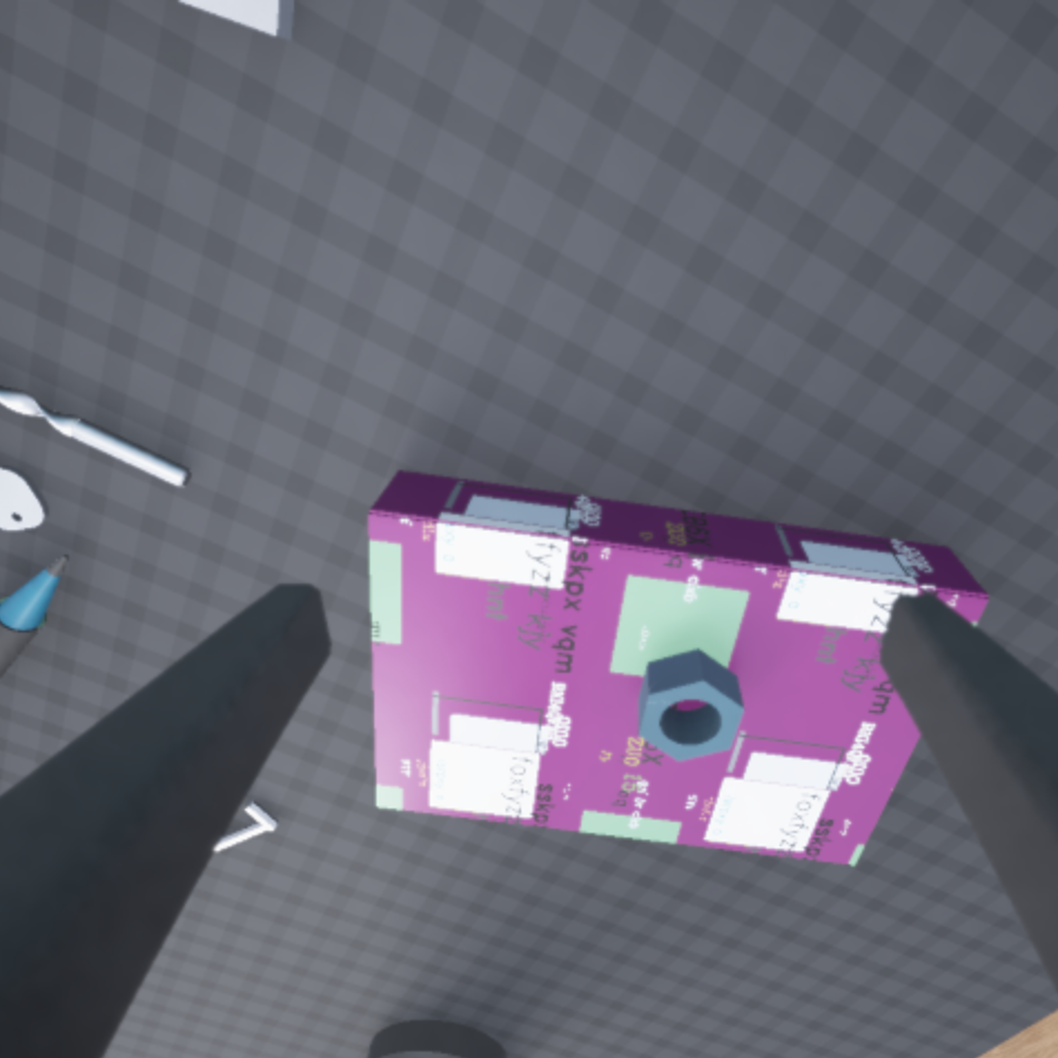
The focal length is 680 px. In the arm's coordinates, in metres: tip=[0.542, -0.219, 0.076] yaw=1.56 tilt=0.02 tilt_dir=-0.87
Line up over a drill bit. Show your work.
Drill bit: pixel (65, 422)
Going straight down, the gripper lands at: (614, 387)
Offset right in the image: about -0.187 m
Offset up in the image: about -0.013 m
Image right, in the arm's axes = (cos(yaw), sin(yaw)) = (cos(1.56), sin(1.56)) = (0.011, 1.000)
Image up, in the arm's axes = (-sin(yaw), cos(yaw)) = (-1.000, 0.011)
Move = offset right * image right + offset up * image up = -0.187 * (0.011, 1.000) + (-0.013) * (-1.000, 0.011) = (0.011, -0.187) m
Goal = tip + move = (0.542, -0.219) + (0.011, -0.187) = (0.553, -0.406) m
Distance to move = sqrt(0.011^2 + (-0.187)^2) = 0.187 m
Lined up before moving (within 0.02 m)? 0.187 >= 0.02, so no
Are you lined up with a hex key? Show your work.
Hex key: pixel (252, 829)
Going straight down, the gripper lands at: (614, 387)
Offset right in the image: about -0.174 m
Offset up in the image: about -0.222 m
Image right, in the arm's axes = (cos(yaw), sin(yaw)) = (cos(1.56), sin(1.56)) = (0.011, 1.000)
Image up, in the arm's axes = (-sin(yaw), cos(yaw)) = (-1.000, 0.011)
Move = offset right * image right + offset up * image up = -0.174 * (0.011, 1.000) + (-0.222) * (-1.000, 0.011) = (0.220, -0.176) m
Goal = tip + move = (0.542, -0.219) + (0.220, -0.176) = (0.762, -0.395) m
Distance to move = sqrt(0.220^2 + (-0.176)^2) = 0.282 m
Lined up (within 0.02 m)? 0.282 >= 0.02, so no
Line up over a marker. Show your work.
Marker: pixel (3, 635)
Going straight down, the gripper lands at: (614, 387)
Offset right in the image: about -0.234 m
Offset up in the image: about -0.096 m
Image right, in the arm's axes = (cos(yaw), sin(yaw)) = (cos(1.56), sin(1.56)) = (0.011, 1.000)
Image up, in the arm's axes = (-sin(yaw), cos(yaw)) = (-1.000, 0.011)
Move = offset right * image right + offset up * image up = -0.234 * (0.011, 1.000) + (-0.096) * (-1.000, 0.011) = (0.093, -0.235) m
Goal = tip + move = (0.542, -0.219) + (0.093, -0.235) = (0.635, -0.454) m
Distance to move = sqrt(0.093^2 + (-0.235)^2) = 0.253 m
Lined up before moving (within 0.02 m)? 0.253 >= 0.02, so no
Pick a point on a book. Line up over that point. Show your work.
Book: pixel (571, 640)
Going straight down, the gripper lands at: (614, 387)
Offset right in the image: about -0.013 m
Offset up in the image: about -0.079 m
Image right, in the arm's axes = (cos(yaw), sin(yaw)) = (cos(1.56), sin(1.56)) = (0.011, 1.000)
Image up, in the arm's axes = (-sin(yaw), cos(yaw)) = (-1.000, 0.011)
Move = offset right * image right + offset up * image up = -0.013 * (0.011, 1.000) + (-0.079) * (-1.000, 0.011) = (0.079, -0.014) m
Goal = tip + move = (0.542, -0.219) + (0.079, -0.014) = (0.621, -0.233) m
Distance to move = sqrt(0.079^2 + (-0.014)^2) = 0.080 m
Lined up before moving (within 0.02 m)? 0.080 >= 0.02, so no
